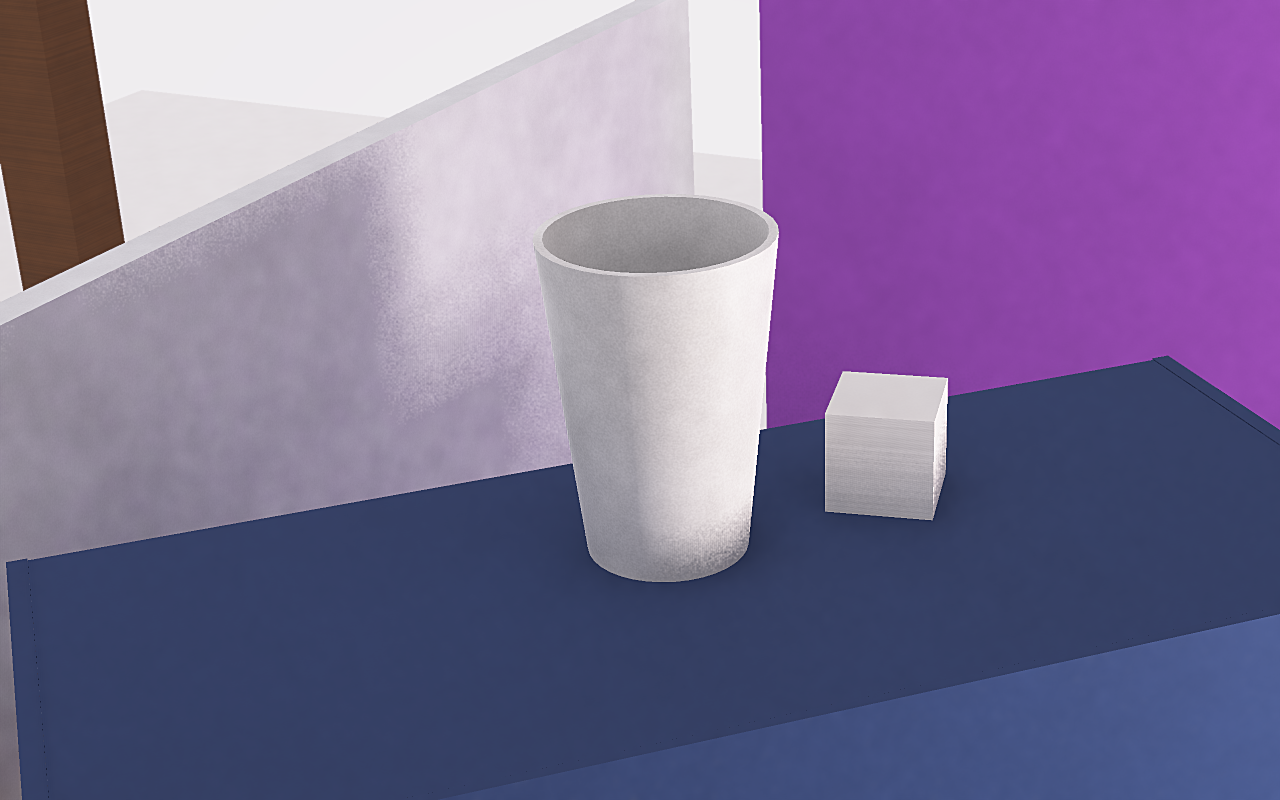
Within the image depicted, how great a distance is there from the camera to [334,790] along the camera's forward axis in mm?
560

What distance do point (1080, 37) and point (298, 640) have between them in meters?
0.75

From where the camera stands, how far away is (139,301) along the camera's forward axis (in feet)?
2.98

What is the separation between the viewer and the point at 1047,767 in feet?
2.03

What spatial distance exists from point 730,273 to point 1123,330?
2.367ft

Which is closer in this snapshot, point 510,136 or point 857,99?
point 510,136

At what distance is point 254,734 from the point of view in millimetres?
587

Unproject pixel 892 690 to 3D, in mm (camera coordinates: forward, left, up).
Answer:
(594, -75, -86)

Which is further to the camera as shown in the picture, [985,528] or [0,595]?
[0,595]

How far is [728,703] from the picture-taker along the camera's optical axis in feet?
1.94

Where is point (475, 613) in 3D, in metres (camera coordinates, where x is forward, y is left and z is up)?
(0.646, 0.053, -0.069)

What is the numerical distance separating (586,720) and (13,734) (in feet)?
1.29

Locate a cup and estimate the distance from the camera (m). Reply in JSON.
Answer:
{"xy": [661, 373], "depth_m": 0.620}

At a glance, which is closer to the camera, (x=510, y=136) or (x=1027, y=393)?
(x=1027, y=393)

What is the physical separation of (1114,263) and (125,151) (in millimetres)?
5208

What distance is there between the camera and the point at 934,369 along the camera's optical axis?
1.35 m

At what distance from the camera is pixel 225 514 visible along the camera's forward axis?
98.8 cm

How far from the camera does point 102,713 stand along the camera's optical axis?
60.1 cm
